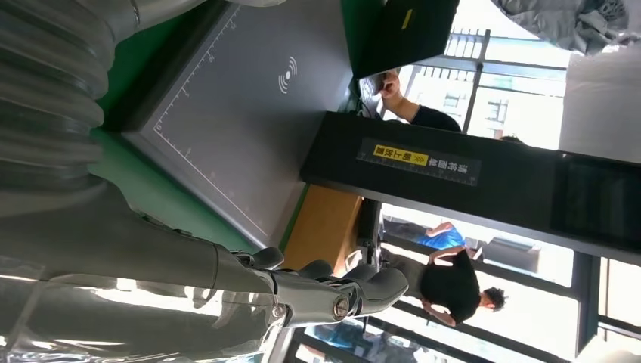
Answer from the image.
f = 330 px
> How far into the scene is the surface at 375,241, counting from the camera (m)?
0.705
